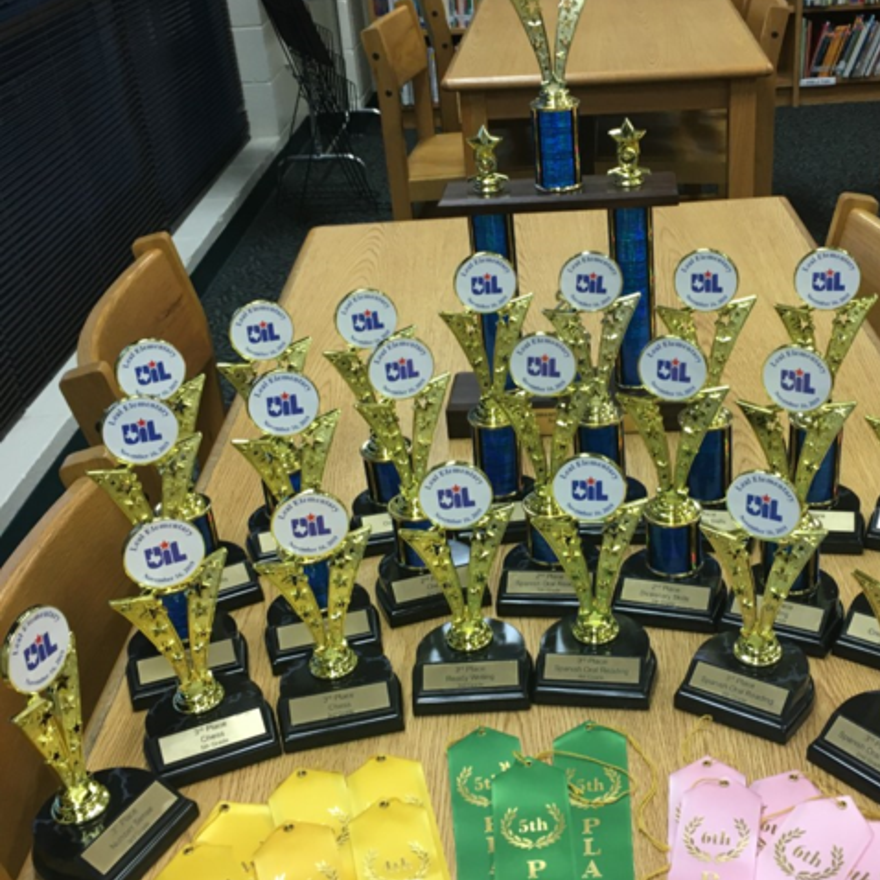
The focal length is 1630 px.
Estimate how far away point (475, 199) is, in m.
1.420
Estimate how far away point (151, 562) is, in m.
1.094
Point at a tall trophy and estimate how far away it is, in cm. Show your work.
Position in the image: (799, 474)
Edge pixels: (792, 345), (807, 654)
Size in the image = √((807 - 792)² + (654 - 345)²) = 309 px
Physical size ≈ 22.5 cm
Depth = focal length · physical size / size in the image = 1630 · 22.5 / 309 = 118.7 cm
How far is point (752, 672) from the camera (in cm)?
112.3
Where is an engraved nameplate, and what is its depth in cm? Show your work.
Position in the image: (212, 737)
Edge pixels: (161, 753), (264, 718)
Size in the image = √((264 - 161)² + (753 - 718)²) = 109 px
Physical size ≈ 7.4 cm
Depth = focal length · physical size / size in the image = 1630 · 7.4 / 109 = 110.7 cm
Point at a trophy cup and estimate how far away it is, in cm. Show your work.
Position in the image: (798, 321)
Edge pixels: (823, 247), (838, 553)
Size in the image = √((838 - 823)² + (553 - 247)²) = 306 px
Physical size ≈ 24.1 cm
Depth = focal length · physical size / size in the image = 1630 · 24.1 / 306 = 128.4 cm
